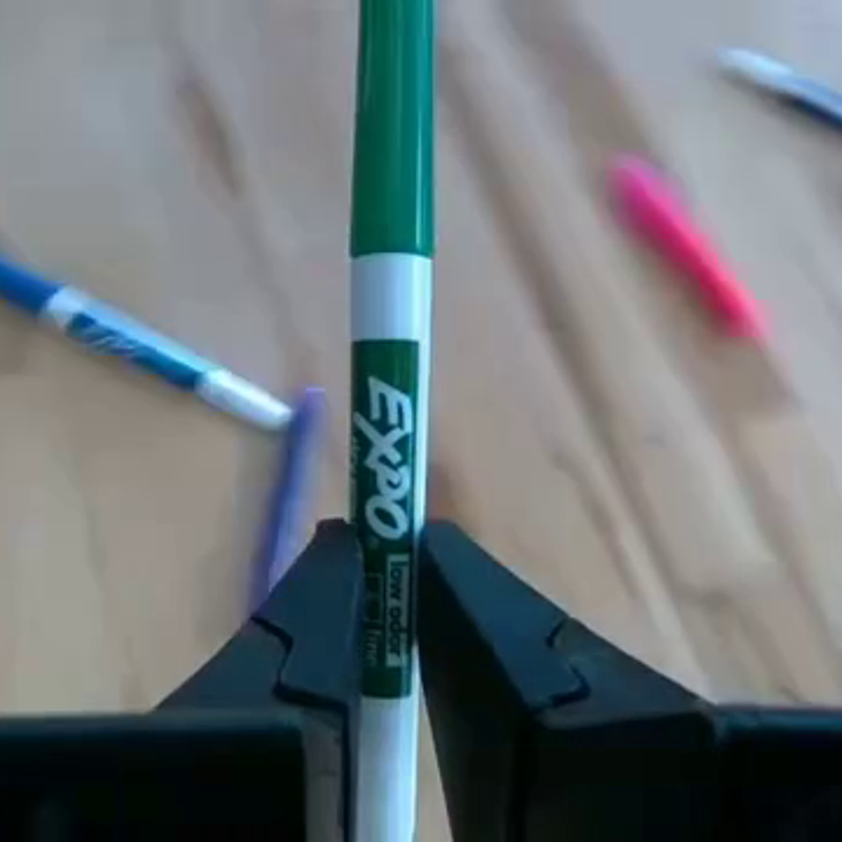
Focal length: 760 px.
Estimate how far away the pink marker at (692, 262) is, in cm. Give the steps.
Real size ~ 9.1 cm
Edge pixels: (615, 160), (749, 337)
Apparent size = sqrt((749 - 615)**2 + (337 - 160)**2) = 222 px
Distance = focal length * real size / apparent size = 760 * 9.1 / 222 = 31.2 cm
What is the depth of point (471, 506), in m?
0.265
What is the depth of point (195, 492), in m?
0.255
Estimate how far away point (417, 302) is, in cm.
9.5
